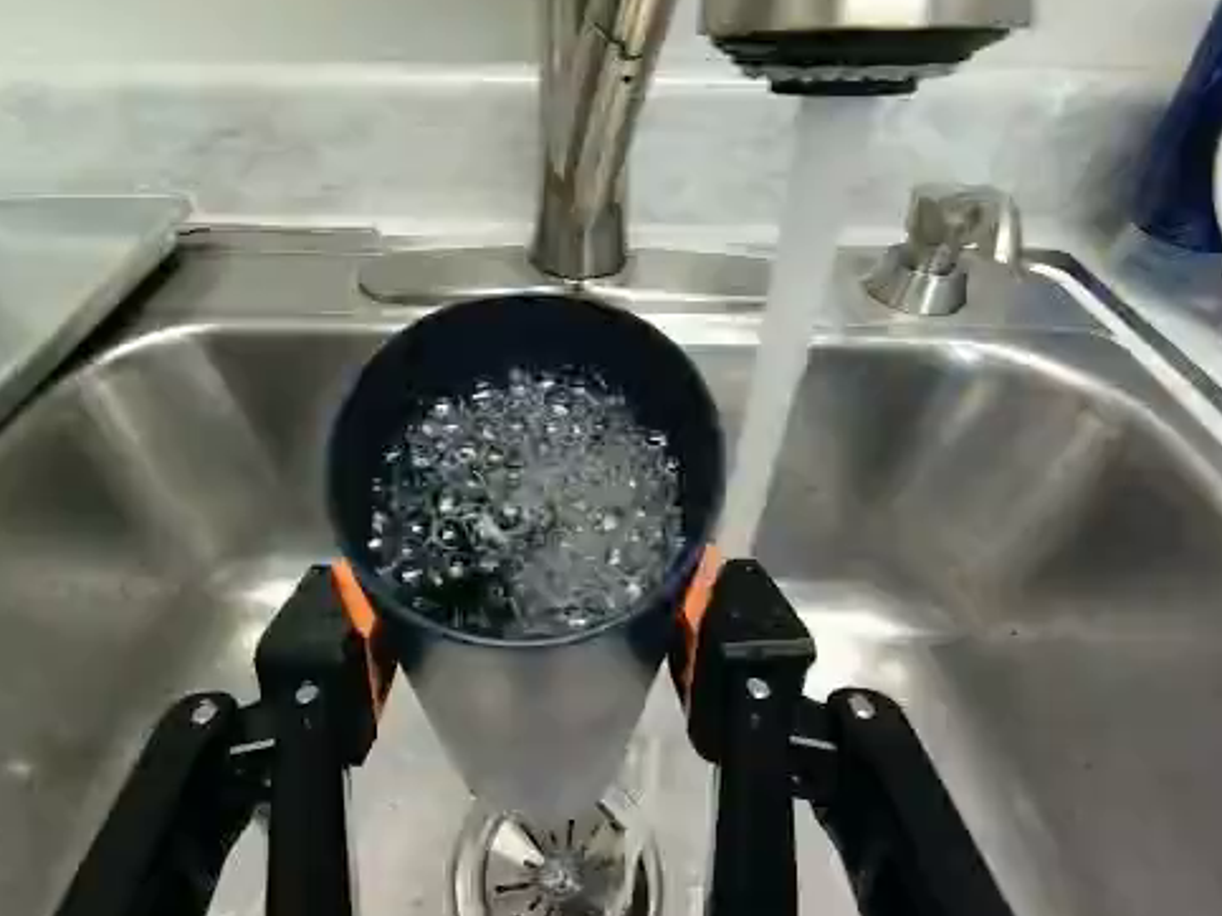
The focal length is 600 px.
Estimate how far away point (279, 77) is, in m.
0.375
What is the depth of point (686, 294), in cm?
33.2
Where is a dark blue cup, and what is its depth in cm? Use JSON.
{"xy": [357, 431], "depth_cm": 12.2}
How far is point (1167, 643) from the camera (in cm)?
25.0
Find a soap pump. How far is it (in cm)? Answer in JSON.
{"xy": [937, 246], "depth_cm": 31.5}
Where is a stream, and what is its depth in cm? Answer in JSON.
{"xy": [800, 279], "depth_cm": 12.4}
